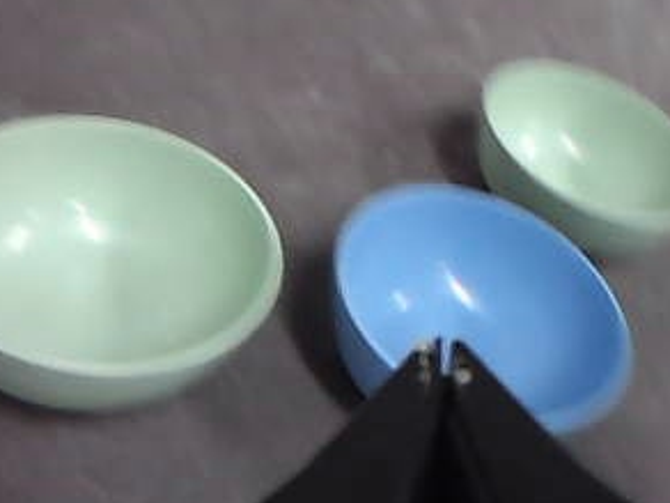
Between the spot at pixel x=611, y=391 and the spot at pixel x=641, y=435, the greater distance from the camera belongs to the spot at pixel x=641, y=435.
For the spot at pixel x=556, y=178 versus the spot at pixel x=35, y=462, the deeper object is the spot at pixel x=556, y=178.
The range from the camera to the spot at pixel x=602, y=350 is 47cm.
